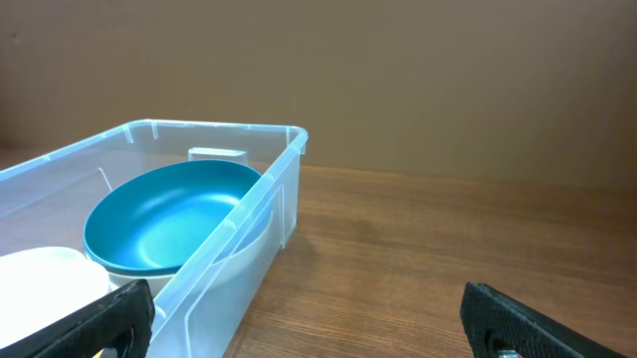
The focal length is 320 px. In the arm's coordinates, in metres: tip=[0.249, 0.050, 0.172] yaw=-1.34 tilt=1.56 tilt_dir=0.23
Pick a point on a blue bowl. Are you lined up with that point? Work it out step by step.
Blue bowl: at (155, 218)
Going straight down, the gripper lands: below the image
Gap right in the image ≈ -0.209 m
Gap up in the image ≈ 0.280 m
Image right, in the arm's axes = (cos(yaw), sin(yaw)) = (cos(-1.34), sin(-1.34)) = (0.229, -0.973)
Image up, in the arm's axes = (-sin(yaw), cos(yaw)) = (0.973, 0.229)
Move = gap right * image right + gap up * image up = -0.209 * (0.229, -0.973) + 0.280 * (0.973, 0.229) = (0.225, 0.267) m
Goal = tip + move = (0.249, 0.050) + (0.225, 0.267) = (0.474, 0.317) m
Length of the move = sqrt(0.225^2 + 0.267^2) = 0.349 m
Lined up (within 0.02 m)? 0.349 >= 0.02, so no
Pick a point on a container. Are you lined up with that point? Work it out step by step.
Container: at (54, 187)
Going straight down, the gripper lands: below the image
Gap right in the image ≈ -0.299 m
Gap up in the image ≈ 0.252 m
Image right, in the arm's axes = (cos(yaw), sin(yaw)) = (cos(-1.34), sin(-1.34)) = (0.229, -0.973)
Image up, in the arm's axes = (-sin(yaw), cos(yaw)) = (0.973, 0.229)
Move = gap right * image right + gap up * image up = -0.299 * (0.229, -0.973) + 0.252 * (0.973, 0.229) = (0.177, 0.349) m
Goal = tip + move = (0.249, 0.050) + (0.177, 0.349) = (0.426, 0.399) m
Length of the move = sqrt(0.177^2 + 0.349^2) = 0.391 m
Lined up (within 0.02 m)? 0.391 >= 0.02, so no
